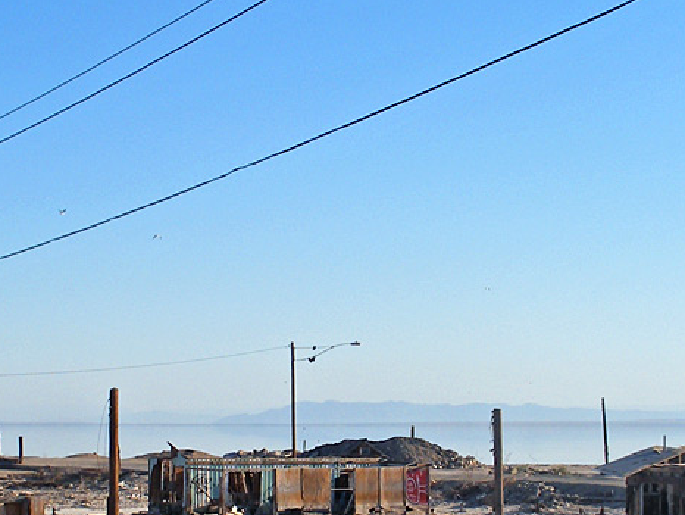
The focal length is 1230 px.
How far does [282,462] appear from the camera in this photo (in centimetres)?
4687

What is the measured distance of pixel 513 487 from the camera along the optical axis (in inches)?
2458

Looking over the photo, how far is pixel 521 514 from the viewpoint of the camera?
49362 millimetres

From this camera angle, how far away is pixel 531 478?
6956 centimetres

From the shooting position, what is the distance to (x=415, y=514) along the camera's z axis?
47982 mm

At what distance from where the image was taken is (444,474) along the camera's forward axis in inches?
3003

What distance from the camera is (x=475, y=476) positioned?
73536 mm

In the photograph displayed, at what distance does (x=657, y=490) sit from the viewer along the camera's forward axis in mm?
26665

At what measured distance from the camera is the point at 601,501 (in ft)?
186
